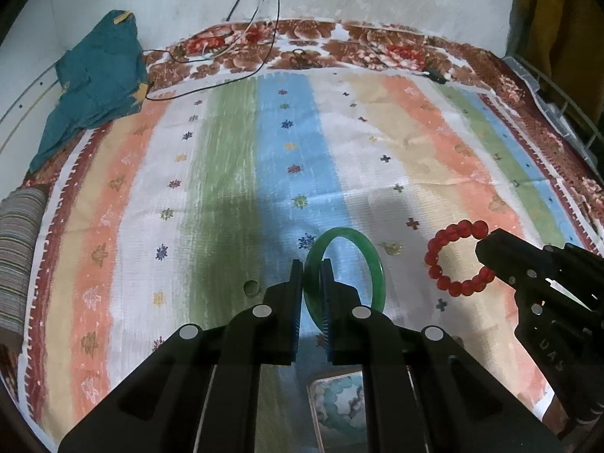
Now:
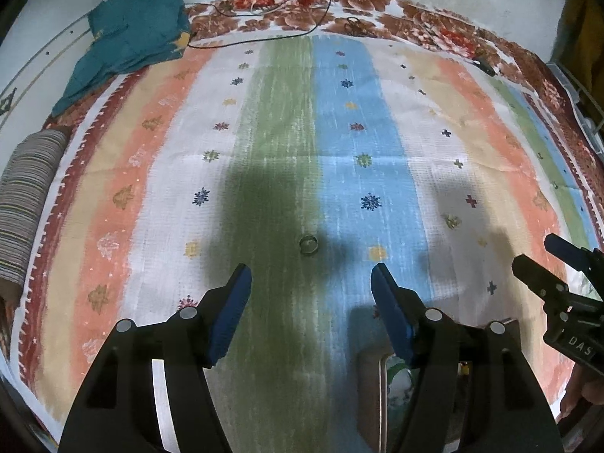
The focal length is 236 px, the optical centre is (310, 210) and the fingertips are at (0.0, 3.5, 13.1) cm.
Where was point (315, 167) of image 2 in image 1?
[255, 215]
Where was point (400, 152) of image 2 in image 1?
[336, 187]
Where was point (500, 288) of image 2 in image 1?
[451, 304]
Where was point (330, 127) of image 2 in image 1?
[270, 172]
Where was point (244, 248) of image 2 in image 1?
[199, 295]
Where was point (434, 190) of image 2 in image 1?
[371, 220]
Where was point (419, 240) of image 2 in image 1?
[356, 272]
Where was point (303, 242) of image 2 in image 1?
[246, 285]
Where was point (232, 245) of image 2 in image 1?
[189, 294]
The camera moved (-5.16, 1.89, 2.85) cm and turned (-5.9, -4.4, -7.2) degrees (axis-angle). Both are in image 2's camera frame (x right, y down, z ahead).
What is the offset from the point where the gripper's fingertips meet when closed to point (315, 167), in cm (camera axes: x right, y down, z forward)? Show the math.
Match in image 1: (255, 215)
Lens distortion: small
Without the rotation = (255, 215) rotated by (5.9, 4.4, 7.2) degrees = (275, 185)
Disparity in x = 275 − 315 = -40 px
Pixels from centre = 275 − 310 = -35 px
Depth = (focal length × move right − pixels from centre × move ahead) / disparity = (236 × (-5.16) − (-35) × 2.85) / (-40) = (-1217.76 − (-99.75)) / (-40) = -1118.01 / (-40) = 28.0 cm
Right of the camera = (x − centre x) × depth / focal length = (315 − 310) × 28.0 / 236 = 0.6 cm
Down from the camera = (y − centre y) × depth / focal length = (167 − 210) × 28.0 / 236 = -5.1 cm
Offset = (right, down, depth) − fingertips = (0.6, -5.1, 28.0) − (0.0, 3.5, 13.1) = (0.6, -8.6, 14.9) cm
Between the fingers? no
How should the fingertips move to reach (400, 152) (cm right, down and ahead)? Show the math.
Match in image 1: (336, 187)
Lens distortion: too large to triangulate
Estimated depth ≈ 28.7 cm
Right of the camera ≈ 11.8 cm
Down from the camera ≈ -7.6 cm
Offset = (right, down, depth) − fingertips = (11.8, -7.6, 28.7) − (0.0, 3.5, 13.1) = (11.8, -11.1, 15.6) cm
Between the fingers? no
